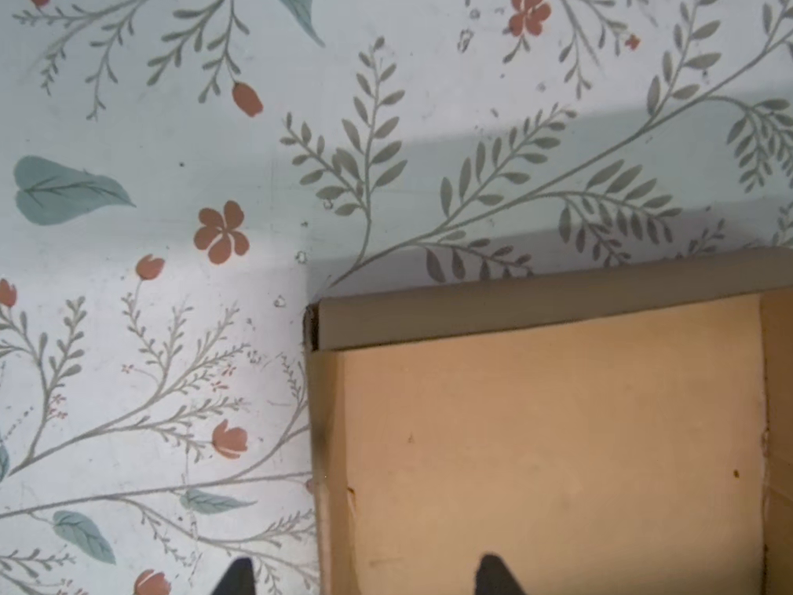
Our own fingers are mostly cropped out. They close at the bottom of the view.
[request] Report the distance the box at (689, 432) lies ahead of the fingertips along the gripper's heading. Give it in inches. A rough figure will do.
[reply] 3
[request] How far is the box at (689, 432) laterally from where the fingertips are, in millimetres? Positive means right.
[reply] 108
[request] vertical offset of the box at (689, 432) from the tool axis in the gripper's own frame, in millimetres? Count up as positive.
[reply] -31
